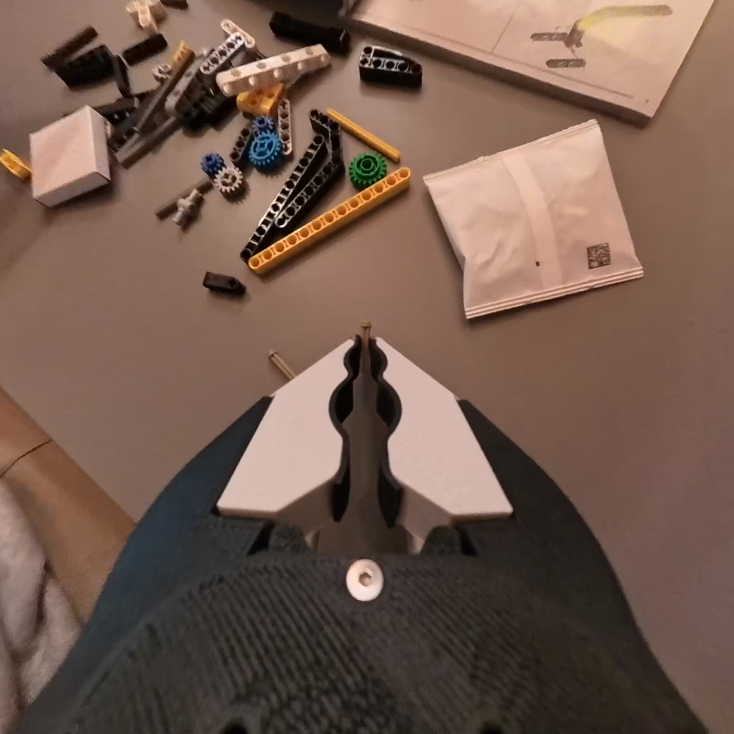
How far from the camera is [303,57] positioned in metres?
0.187

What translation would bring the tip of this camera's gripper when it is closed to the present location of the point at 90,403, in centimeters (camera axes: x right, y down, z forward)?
(-15.8, 3.5, 2.4)

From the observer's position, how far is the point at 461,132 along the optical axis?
7.06 inches

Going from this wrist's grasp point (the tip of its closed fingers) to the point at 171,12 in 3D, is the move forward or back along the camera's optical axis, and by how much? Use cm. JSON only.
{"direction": "forward", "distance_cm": 6.5}

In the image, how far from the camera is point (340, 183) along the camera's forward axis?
7.19 inches

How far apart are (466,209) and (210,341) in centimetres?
15.6

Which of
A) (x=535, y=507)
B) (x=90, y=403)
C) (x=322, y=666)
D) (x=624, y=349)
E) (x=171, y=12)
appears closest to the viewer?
(x=322, y=666)

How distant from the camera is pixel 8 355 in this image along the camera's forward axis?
18.7 centimetres

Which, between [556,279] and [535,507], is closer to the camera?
[535,507]

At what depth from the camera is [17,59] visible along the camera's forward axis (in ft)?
0.741

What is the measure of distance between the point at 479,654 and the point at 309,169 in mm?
211

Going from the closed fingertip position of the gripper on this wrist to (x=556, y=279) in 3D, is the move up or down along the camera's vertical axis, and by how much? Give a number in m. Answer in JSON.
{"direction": "up", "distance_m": 0.029}

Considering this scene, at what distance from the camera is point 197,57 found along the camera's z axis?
0.199 meters

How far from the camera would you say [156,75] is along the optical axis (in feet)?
0.649

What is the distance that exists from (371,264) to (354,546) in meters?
0.147

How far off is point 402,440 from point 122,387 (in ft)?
0.581

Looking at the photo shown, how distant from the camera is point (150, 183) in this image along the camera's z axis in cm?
19.7

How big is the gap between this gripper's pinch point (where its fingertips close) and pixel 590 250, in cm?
11.9

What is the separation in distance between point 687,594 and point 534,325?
0.133 meters

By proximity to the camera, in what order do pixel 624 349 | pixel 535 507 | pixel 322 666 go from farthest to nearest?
pixel 624 349
pixel 535 507
pixel 322 666

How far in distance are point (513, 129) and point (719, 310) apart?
142mm

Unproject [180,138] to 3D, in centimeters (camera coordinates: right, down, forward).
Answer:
(-12.1, -14.8, 20.0)

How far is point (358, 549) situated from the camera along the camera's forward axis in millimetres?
149

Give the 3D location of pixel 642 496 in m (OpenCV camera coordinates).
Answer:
(0.125, 0.059, 0.140)

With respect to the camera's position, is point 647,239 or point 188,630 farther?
point 647,239

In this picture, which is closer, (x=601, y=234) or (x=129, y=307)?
(x=601, y=234)

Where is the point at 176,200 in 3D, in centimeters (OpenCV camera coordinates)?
(-11.6, -10.1, 18.7)
